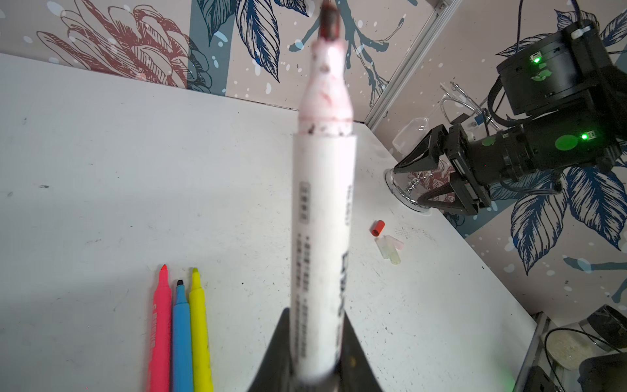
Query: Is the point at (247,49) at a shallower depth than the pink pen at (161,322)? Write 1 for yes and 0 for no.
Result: 0
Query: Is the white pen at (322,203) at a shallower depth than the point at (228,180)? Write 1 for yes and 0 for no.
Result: 1
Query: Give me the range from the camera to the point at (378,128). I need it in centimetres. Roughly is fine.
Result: 89 cm
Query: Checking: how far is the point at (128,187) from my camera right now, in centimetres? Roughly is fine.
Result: 28 cm
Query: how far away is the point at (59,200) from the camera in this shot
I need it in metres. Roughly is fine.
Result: 0.24 m
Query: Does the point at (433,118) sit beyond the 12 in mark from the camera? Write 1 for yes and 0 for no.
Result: 1
